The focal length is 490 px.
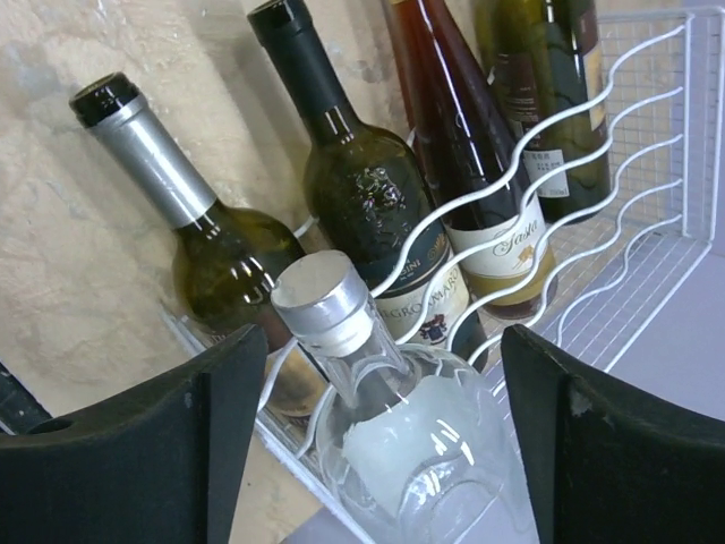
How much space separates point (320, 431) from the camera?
9.30 inches

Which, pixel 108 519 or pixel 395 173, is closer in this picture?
pixel 108 519

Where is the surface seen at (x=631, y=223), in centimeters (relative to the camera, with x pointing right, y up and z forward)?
(25.8, 4.6, 45.7)

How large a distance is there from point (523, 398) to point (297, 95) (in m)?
0.205

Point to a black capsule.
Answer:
(306, 62)

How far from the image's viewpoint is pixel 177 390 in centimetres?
9.2

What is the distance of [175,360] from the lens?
32.7 centimetres

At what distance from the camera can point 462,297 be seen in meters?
0.346

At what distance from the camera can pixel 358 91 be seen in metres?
0.337

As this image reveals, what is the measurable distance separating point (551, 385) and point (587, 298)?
1.186 feet

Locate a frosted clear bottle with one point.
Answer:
(409,442)

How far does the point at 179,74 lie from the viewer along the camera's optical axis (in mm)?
272

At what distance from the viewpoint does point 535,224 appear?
36.5cm

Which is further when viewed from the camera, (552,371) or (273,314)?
(273,314)

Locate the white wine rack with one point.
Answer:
(624, 147)

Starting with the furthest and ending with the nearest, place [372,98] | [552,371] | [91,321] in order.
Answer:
[372,98]
[91,321]
[552,371]

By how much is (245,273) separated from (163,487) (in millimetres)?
180

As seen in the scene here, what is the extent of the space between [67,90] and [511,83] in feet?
0.921

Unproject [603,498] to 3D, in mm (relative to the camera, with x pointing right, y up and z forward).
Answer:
(39, -37, 77)

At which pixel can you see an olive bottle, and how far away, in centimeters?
(539, 102), 35.3 centimeters

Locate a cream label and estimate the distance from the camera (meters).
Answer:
(500, 246), 0.363 meters

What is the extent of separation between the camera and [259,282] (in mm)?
259
